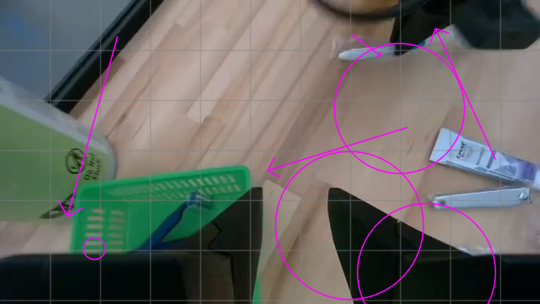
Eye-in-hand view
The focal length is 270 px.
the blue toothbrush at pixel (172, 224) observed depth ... 25 centimetres
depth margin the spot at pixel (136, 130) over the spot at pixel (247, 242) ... 23 centimetres
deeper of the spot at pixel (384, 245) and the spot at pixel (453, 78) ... The spot at pixel (453, 78)
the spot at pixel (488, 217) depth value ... 25 centimetres
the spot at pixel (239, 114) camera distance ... 30 centimetres
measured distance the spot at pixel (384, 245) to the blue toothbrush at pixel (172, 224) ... 22 centimetres
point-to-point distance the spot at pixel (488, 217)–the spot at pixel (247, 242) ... 27 centimetres
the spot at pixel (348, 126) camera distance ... 29 centimetres
